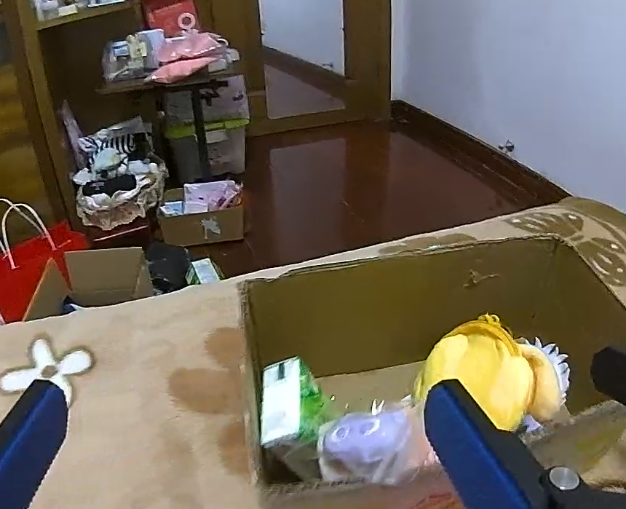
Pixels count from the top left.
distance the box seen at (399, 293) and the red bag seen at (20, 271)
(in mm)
Just about 723 mm.
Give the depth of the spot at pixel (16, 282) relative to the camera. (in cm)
I'd estimate 70.5 cm.
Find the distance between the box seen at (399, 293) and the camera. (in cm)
It's roughly 30.6 cm from the lens.
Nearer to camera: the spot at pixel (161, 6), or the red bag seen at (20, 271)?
The red bag seen at (20, 271) is closer.
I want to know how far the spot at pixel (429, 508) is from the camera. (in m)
Estimated at 0.213 m.
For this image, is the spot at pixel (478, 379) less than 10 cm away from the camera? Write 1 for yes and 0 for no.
0
